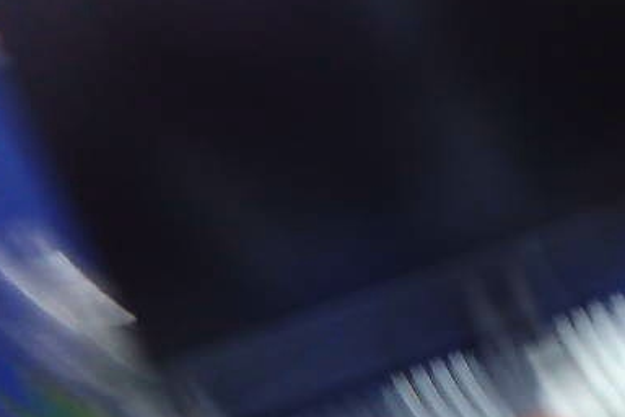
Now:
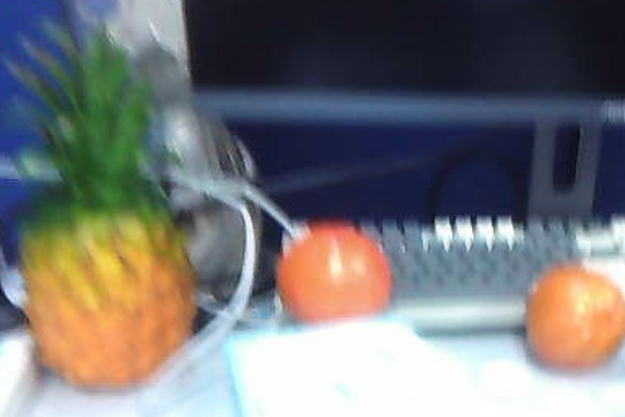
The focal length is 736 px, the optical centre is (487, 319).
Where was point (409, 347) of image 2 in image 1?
out of view
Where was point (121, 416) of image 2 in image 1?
out of view
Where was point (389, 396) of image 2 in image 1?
out of view
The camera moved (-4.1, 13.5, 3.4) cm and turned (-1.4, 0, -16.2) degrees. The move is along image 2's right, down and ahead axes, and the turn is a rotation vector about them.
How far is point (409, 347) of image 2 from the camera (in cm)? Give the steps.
In image 1: out of view, so can't triangulate
Estimated depth: about 47.6 cm
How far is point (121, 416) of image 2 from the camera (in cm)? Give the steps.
In image 1: out of view, so can't triangulate
Estimated depth: about 45.9 cm
